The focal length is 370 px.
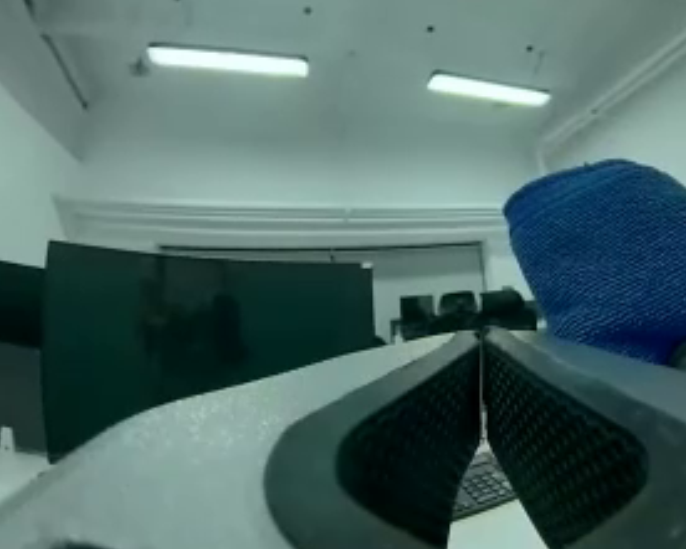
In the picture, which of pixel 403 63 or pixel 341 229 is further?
pixel 341 229

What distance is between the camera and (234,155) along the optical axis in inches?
149.96

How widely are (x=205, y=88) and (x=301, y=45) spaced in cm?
123.6

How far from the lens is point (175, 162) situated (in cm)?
377.3

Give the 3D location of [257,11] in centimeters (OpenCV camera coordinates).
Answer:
(-82.0, -199.5, 259.4)

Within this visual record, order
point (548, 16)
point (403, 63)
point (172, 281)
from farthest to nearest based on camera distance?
point (403, 63), point (548, 16), point (172, 281)

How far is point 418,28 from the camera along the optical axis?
8.670 ft

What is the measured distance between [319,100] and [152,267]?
3474 millimetres

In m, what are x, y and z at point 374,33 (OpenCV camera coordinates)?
(0.158, -1.990, 2.746)

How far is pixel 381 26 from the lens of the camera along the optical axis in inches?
104.43

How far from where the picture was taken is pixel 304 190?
3.827 m

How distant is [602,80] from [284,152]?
3.529 metres

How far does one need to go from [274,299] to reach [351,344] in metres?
0.176

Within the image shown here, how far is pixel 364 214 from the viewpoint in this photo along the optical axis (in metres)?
3.611

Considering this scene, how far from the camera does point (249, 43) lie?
2957mm

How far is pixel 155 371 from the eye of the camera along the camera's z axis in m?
0.687

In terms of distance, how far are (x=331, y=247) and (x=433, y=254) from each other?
1127mm

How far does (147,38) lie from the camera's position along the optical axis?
291.4 centimetres

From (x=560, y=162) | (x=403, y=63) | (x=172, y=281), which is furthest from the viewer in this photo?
(x=560, y=162)

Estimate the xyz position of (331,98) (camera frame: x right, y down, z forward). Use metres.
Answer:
(-0.188, -1.756, 3.621)

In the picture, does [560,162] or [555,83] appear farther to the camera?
[560,162]

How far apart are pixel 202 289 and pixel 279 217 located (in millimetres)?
2908

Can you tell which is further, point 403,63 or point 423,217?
point 423,217
